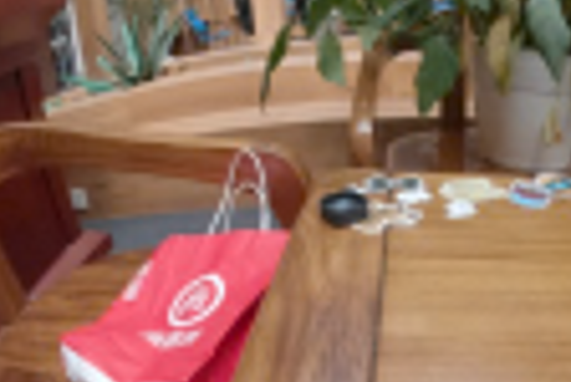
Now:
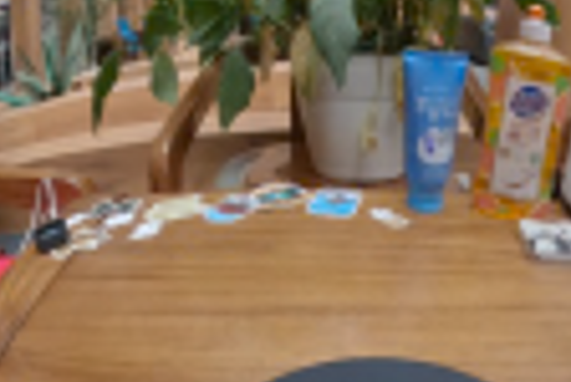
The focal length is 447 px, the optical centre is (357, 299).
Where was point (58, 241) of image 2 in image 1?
[358, 215]
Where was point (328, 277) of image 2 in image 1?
out of view
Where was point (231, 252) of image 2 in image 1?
[568, 236]
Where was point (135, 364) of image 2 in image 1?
[567, 340]
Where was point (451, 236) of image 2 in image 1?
out of view
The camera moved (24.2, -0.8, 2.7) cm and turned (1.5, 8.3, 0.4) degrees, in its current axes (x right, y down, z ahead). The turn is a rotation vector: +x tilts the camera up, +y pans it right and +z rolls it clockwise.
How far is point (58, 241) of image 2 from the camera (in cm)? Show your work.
Match in image 1: (358, 215)
Lens distortion: too large to triangulate
Estimated depth ≈ 36.8 cm
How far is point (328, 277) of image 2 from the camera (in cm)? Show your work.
Match in image 1: out of view, so can't triangulate
Estimated depth ≈ 34.3 cm
